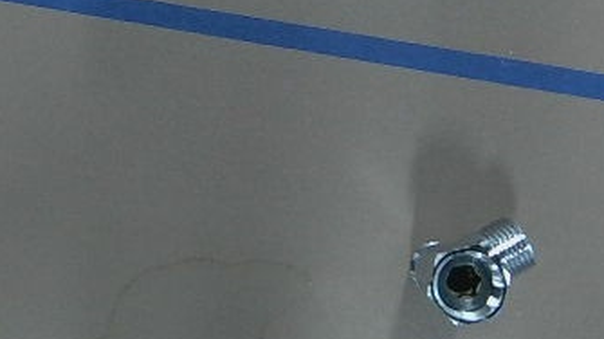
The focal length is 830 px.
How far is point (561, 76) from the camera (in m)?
0.319
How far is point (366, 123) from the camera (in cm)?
32.5
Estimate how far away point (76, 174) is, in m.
0.334
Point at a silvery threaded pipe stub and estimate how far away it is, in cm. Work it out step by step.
Position in the image: (464, 274)
Endpoints: (464, 238), (489, 317)
Span in pixels = sqrt((489 - 464)^2 + (317 - 238)^2) = 83 px
Physical span ≈ 2.6 cm
Depth = focal length * physical span / span in pixels = 830 * 2.6 / 83 = 26.0 cm
